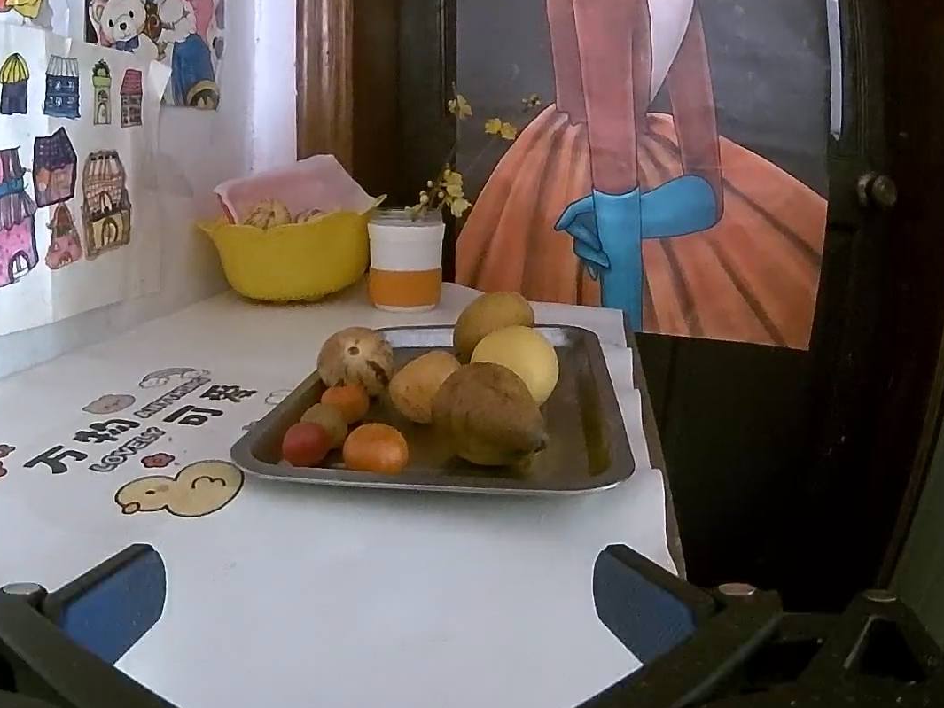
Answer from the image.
Query: From the camera's view, can you rule out the orange-and-white jar being to the right of the poster?
a. yes
b. no
Result: a
Query: Moving the poster only sideways to close the gap with the orange-and-white jar, does it go right or left?
a. right
b. left
Result: b
Query: Splitting the photo down the middle, which half would be safe to throw away if the part of the yellow bowl @ (287,259) is needed, right or left?
a. right
b. left
Result: a
Query: If this photo were converted to a disparity image with closer points shown lighter, which would be darker, the brown pear-shaped fruit @ (486,415) or the poster?
a. the brown pear-shaped fruit
b. the poster
Result: b
Query: Moving straight at a fixed speed, which of the brown pear-shaped fruit @ (486,415) or the poster would take the camera fewer seconds to touch?
a. the brown pear-shaped fruit
b. the poster
Result: a
